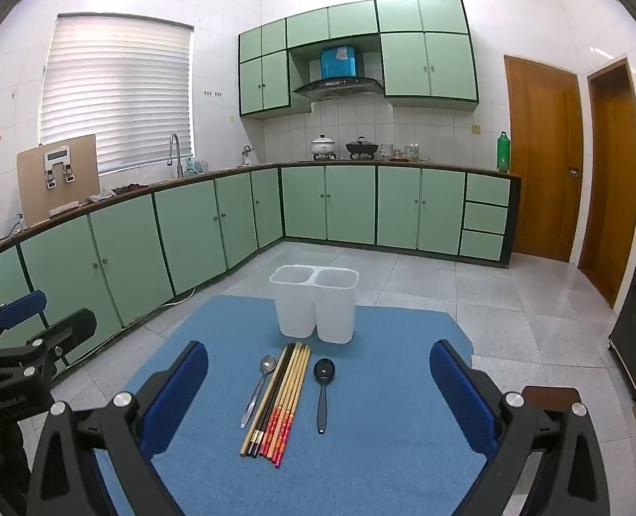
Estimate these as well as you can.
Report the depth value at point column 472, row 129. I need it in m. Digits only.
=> 1.95
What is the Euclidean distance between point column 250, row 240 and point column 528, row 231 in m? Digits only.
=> 2.56
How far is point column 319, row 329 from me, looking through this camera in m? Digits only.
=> 0.47
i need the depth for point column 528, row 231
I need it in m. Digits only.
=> 1.99
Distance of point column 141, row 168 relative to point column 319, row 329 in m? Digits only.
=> 1.99
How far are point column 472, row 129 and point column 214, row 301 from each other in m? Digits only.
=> 2.47
